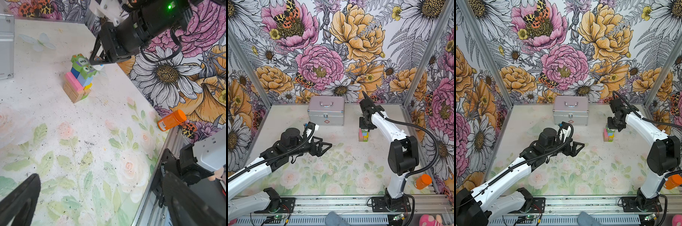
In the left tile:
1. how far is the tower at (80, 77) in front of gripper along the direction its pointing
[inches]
12.1 in in the pointing direction.
